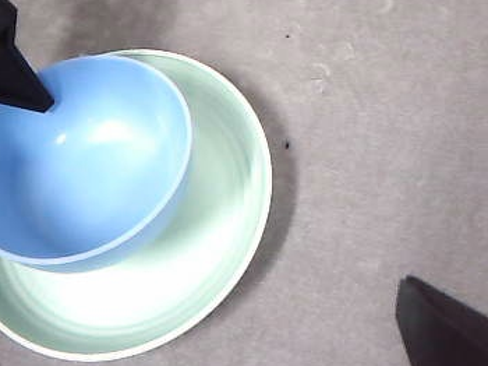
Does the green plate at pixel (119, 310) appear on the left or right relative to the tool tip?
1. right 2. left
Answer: 2
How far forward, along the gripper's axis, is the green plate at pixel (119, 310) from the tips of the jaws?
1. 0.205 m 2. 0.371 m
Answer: 1
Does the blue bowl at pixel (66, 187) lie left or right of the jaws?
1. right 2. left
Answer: 2
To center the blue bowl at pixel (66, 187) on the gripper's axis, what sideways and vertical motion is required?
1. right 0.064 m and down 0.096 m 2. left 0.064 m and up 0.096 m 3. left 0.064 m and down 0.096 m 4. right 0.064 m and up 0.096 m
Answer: 3
